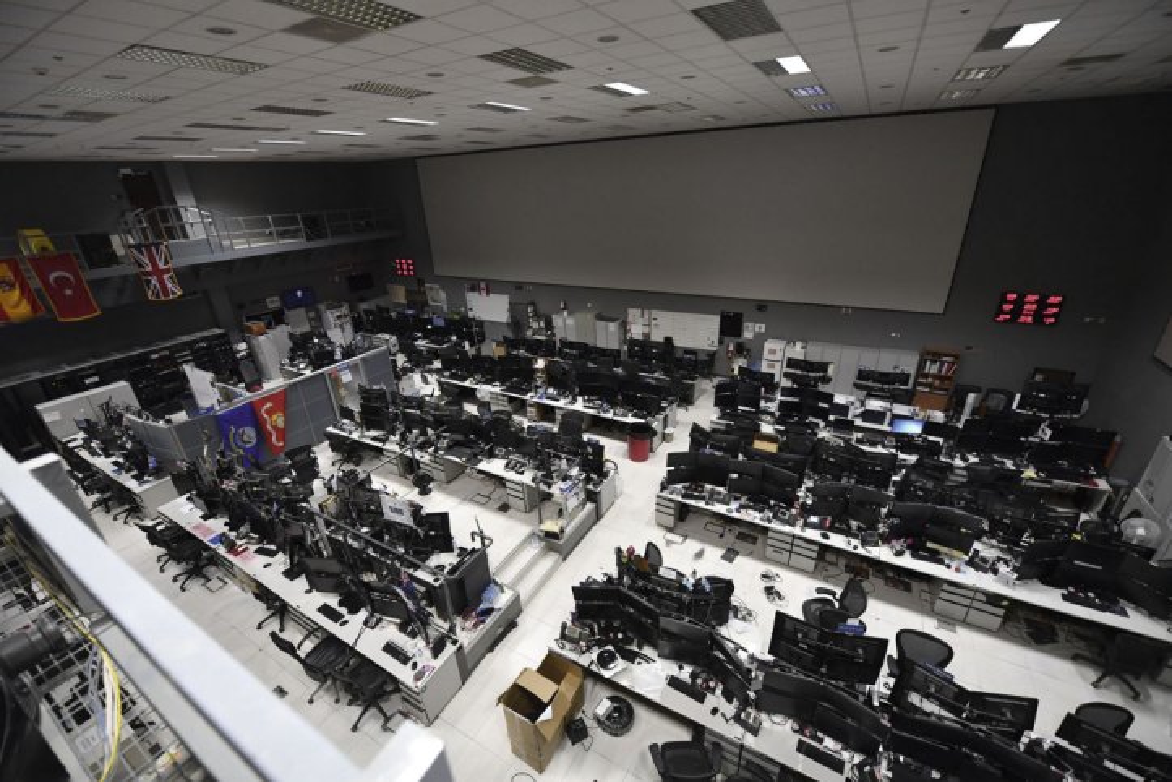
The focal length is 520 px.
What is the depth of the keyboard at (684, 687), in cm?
462.9
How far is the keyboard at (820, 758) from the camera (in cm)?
410.2
